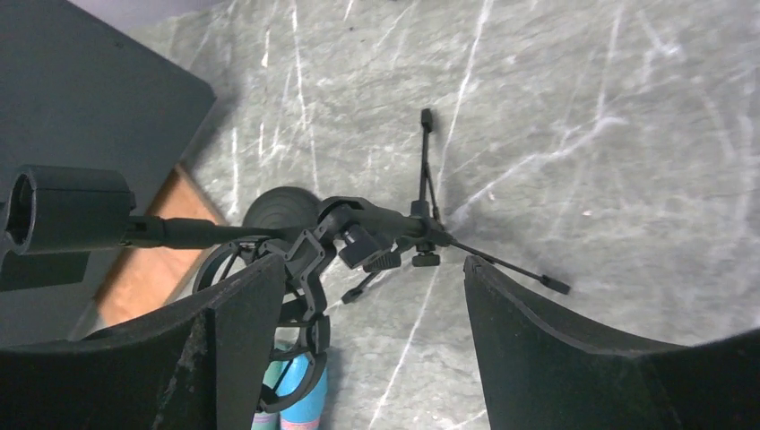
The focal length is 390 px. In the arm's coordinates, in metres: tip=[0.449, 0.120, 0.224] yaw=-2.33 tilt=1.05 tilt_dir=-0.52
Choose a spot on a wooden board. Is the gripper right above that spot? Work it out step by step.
Wooden board: at (151, 272)
Spot straight below the gripper: (475, 263)
Gap right in the image ≈ -0.391 m
Gap up in the image ≈ -0.012 m
Image right, in the arm's axes = (cos(yaw), sin(yaw)) = (cos(-2.33), sin(-2.33)) = (-0.688, -0.725)
Image up, in the arm's axes = (-sin(yaw), cos(yaw)) = (0.725, -0.688)
Move = gap right * image right + gap up * image up = -0.391 * (-0.688, -0.725) + (-0.012) * (0.725, -0.688) = (0.260, 0.292) m
Goal = tip + move = (0.449, 0.120) + (0.260, 0.292) = (0.709, 0.412) m
Length of the move = sqrt(0.260^2 + 0.292^2) = 0.391 m
Lined up (within 0.02 m)? 0.391 >= 0.02, so no
